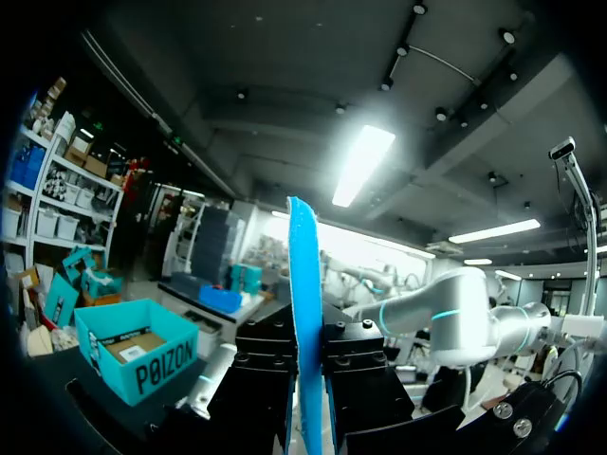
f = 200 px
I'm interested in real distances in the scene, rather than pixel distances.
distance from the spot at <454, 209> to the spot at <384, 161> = 256 cm.
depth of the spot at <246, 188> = 603 cm.
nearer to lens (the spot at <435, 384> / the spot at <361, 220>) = The spot at <435, 384>.
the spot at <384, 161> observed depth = 284 cm.
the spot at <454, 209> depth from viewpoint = 389 cm.
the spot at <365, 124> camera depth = 147 cm.
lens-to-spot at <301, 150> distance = 391 cm.
